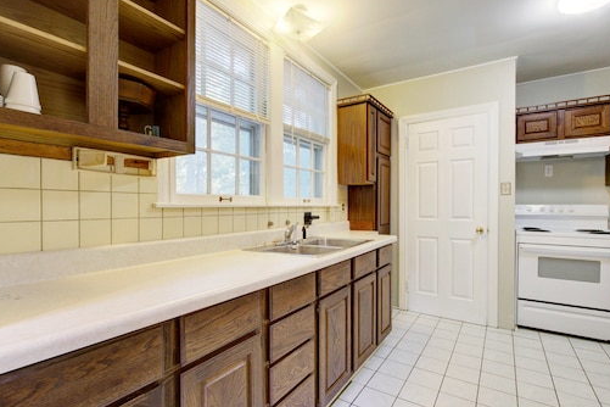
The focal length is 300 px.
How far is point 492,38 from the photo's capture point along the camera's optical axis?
2.48 m

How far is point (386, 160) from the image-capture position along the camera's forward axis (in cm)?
328

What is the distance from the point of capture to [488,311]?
2885 millimetres

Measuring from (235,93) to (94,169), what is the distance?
3.29 feet

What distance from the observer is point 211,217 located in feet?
5.80

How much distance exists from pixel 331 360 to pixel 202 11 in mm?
2120

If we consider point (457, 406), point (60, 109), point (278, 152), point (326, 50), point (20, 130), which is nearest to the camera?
point (20, 130)

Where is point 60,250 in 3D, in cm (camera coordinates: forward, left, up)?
(116, 92, -18)

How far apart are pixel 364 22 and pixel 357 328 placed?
2208mm

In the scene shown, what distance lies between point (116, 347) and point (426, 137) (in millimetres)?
3205

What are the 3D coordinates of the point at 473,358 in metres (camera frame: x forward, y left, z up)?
(2.28, -1.30, -1.20)

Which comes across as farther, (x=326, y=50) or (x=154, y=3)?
(x=326, y=50)

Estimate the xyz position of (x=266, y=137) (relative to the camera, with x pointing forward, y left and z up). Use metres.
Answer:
(2.20, 0.28, 0.48)

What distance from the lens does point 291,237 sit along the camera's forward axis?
89.3 inches

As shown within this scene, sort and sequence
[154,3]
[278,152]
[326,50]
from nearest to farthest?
1. [154,3]
2. [278,152]
3. [326,50]

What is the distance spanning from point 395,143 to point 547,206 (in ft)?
5.67

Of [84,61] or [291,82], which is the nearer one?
[84,61]

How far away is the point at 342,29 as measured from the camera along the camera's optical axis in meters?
2.39

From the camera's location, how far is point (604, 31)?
93.0 inches

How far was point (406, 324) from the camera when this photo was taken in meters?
2.95

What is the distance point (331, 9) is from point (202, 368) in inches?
89.9

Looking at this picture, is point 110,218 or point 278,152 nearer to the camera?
point 110,218

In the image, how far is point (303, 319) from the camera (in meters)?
1.45
